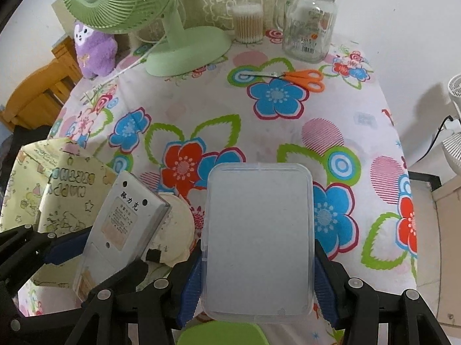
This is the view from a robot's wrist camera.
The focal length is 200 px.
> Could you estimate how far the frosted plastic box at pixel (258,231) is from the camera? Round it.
The depth is 10 centimetres.
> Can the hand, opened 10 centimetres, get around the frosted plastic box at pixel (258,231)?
yes
